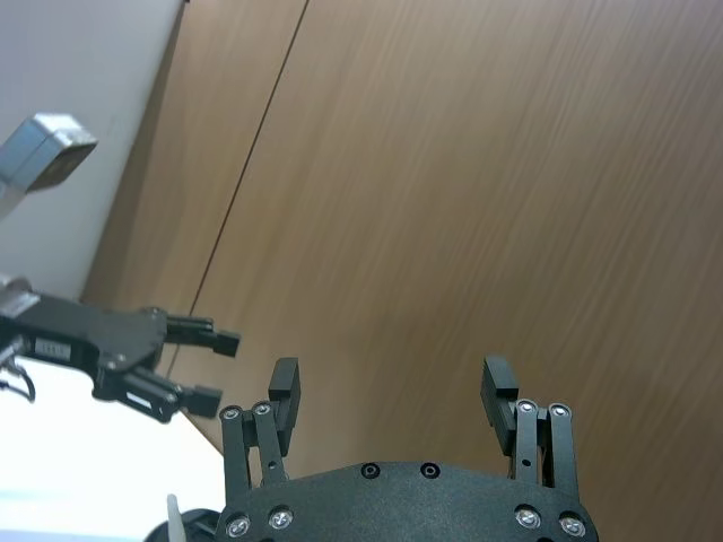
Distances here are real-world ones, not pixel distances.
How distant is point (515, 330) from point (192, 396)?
311mm

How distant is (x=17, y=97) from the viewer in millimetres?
738

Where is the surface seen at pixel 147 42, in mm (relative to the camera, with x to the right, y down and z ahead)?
(-404, -429, 822)

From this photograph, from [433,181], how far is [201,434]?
0.509 metres

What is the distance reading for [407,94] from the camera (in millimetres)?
541

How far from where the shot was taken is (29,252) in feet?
2.786

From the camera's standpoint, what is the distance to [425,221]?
20.18 inches

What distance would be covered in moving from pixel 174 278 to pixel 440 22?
0.573 meters

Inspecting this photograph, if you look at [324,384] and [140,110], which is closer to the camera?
[324,384]

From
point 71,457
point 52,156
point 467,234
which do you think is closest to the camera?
point 52,156

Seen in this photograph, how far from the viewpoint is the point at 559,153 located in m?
0.438

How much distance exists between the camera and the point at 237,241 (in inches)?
27.12

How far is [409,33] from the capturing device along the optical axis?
0.546 m

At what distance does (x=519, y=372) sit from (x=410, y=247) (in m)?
0.181

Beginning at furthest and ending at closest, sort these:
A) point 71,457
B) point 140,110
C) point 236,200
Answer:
point 140,110, point 236,200, point 71,457

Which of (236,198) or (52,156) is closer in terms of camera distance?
(52,156)

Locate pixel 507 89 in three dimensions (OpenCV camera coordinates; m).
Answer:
(0.154, -0.195, 0.473)

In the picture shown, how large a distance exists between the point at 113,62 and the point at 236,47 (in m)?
0.257

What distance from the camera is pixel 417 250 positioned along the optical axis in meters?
0.516

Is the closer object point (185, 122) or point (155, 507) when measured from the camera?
point (155, 507)

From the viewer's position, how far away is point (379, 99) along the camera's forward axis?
0.563 metres

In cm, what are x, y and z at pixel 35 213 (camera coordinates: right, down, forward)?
(-61.7, -10.8, 82.8)

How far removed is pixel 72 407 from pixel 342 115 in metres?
0.548
